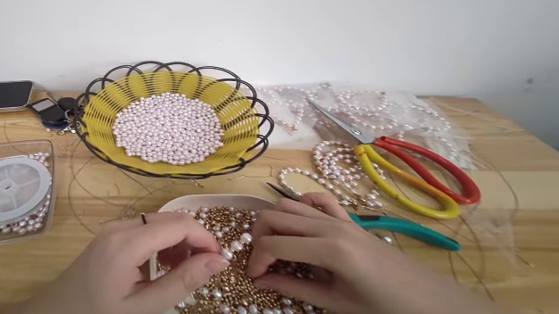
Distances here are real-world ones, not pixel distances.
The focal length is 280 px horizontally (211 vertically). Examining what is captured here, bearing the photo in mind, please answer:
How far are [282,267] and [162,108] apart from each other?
23.0 centimetres

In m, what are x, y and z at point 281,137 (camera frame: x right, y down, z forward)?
(0.005, -0.030, 0.398)

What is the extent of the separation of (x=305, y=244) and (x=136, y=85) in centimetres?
27.0

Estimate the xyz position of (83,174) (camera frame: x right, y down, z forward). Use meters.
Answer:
(-0.194, 0.038, 0.268)

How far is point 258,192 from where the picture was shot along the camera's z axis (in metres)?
0.334

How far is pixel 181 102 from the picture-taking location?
1.154 feet

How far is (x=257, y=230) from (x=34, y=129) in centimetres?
28.2

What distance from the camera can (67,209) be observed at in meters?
0.245

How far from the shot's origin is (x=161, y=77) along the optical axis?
1.123ft

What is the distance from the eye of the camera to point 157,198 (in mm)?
287

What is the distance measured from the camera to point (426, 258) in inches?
14.40

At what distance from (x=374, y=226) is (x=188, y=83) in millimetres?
263

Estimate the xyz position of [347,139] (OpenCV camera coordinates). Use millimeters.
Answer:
(78, -32, 428)

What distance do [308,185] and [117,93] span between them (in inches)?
9.97

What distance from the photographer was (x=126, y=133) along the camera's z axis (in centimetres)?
29.2

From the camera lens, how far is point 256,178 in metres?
0.344

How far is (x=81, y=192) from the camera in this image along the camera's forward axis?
258 millimetres
